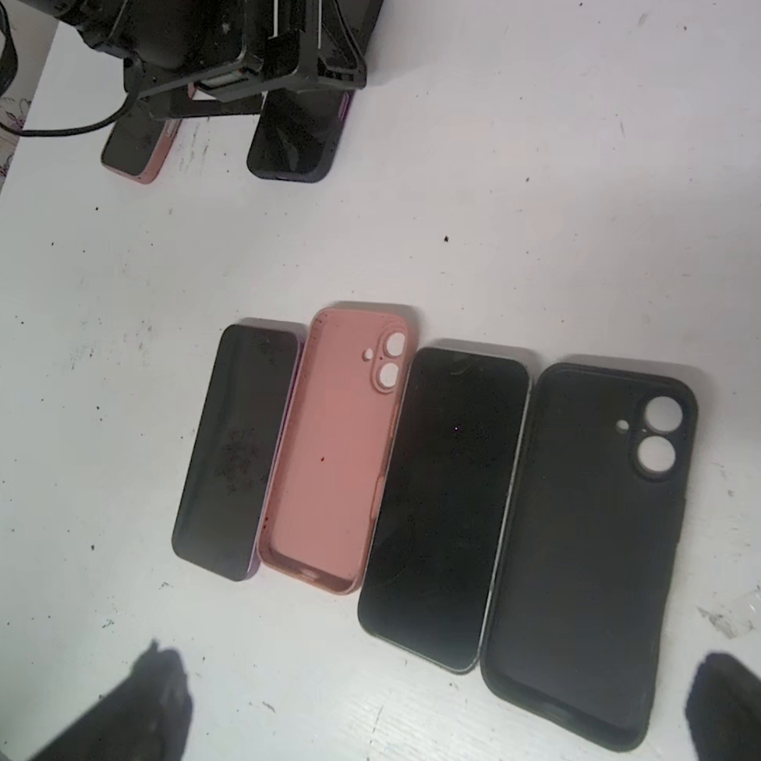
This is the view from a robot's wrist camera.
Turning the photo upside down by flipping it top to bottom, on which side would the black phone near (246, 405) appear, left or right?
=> left
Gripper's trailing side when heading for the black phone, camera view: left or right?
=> right
